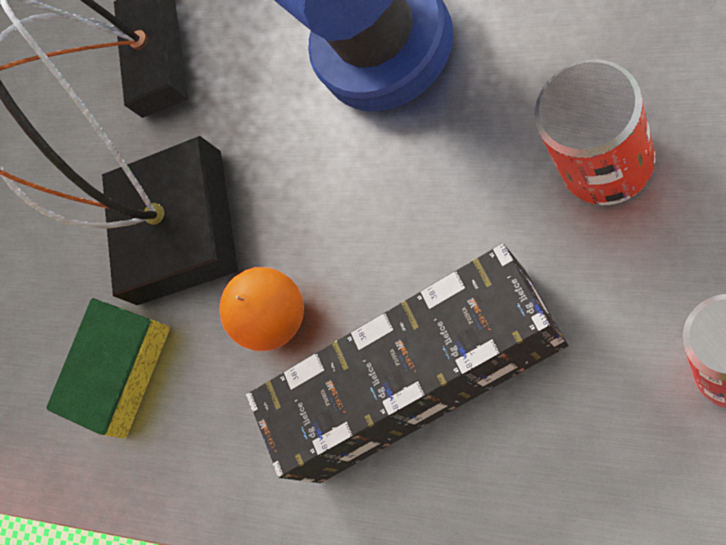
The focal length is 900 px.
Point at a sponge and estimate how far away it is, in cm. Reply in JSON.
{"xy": [107, 369], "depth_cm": 81.5}
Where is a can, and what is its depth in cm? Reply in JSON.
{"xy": [596, 131], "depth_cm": 62.1}
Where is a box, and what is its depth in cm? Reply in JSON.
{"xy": [406, 368], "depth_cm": 66.4}
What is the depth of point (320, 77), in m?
0.815
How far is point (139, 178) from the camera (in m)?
0.853
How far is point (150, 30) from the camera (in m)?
0.908
